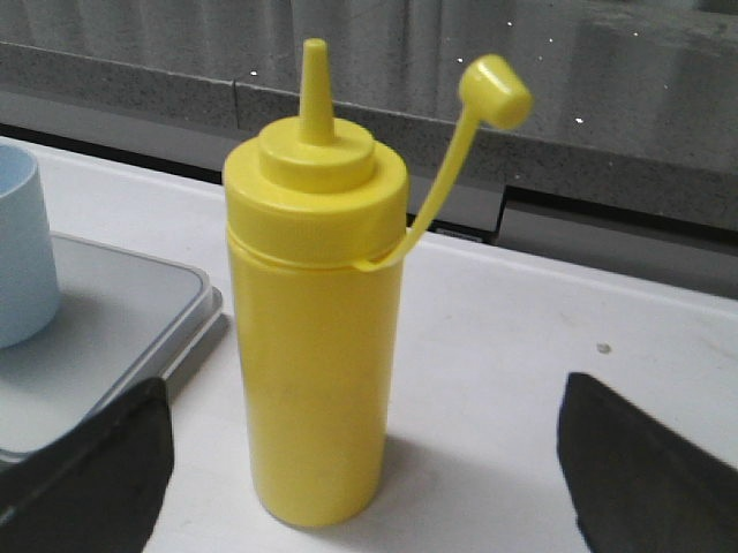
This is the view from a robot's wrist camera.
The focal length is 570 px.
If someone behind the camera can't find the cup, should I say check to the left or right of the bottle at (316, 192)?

Left.

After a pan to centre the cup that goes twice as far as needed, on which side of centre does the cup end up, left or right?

Right.

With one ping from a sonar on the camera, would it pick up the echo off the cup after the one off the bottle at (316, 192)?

Yes.

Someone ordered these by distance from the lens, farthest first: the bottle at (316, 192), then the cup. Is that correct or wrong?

Wrong.

